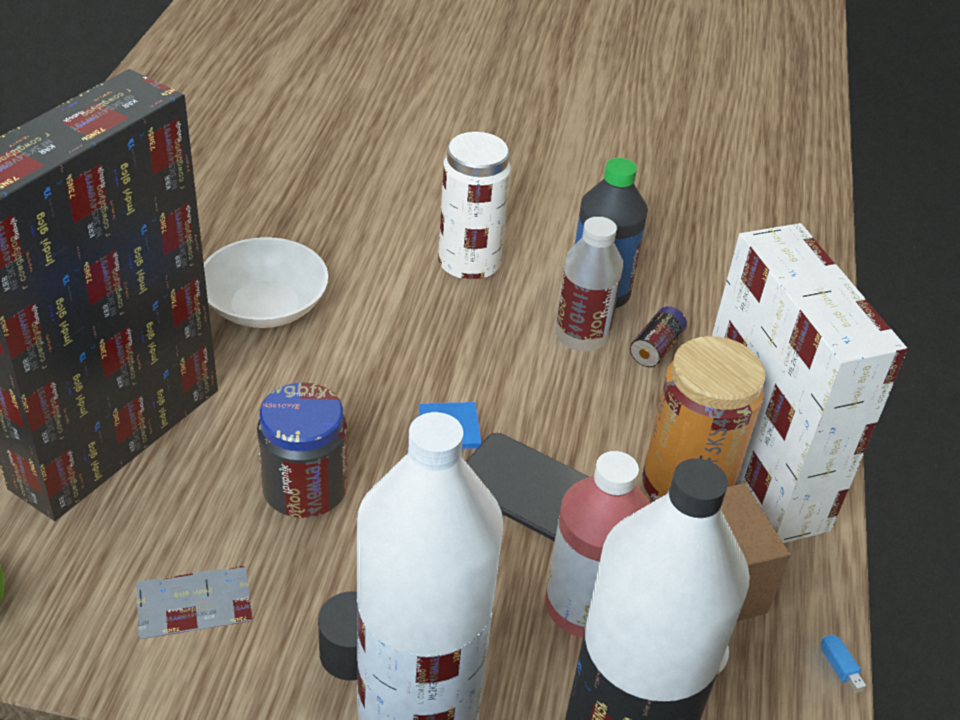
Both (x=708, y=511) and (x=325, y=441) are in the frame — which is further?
(x=325, y=441)

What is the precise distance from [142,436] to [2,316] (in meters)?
0.230

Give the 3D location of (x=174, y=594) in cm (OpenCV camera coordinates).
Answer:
(-24.1, 18.5, 95.9)

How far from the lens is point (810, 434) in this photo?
0.946 meters

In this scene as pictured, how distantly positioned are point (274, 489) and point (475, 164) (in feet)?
1.231

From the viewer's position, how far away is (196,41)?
158.1cm

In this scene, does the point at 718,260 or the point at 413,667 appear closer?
the point at 413,667

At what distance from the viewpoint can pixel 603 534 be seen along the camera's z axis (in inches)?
34.52

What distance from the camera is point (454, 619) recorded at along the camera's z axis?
2.415 feet

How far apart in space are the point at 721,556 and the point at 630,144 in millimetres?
872

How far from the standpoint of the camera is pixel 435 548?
69.8 centimetres

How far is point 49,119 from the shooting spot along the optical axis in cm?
87.3

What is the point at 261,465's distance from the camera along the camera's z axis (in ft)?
3.291

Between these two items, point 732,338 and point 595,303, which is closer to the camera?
point 732,338

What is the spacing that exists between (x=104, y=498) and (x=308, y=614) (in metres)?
0.212

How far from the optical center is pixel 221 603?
95.6 centimetres

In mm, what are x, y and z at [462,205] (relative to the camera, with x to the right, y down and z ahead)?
(-17, -152, 1197)
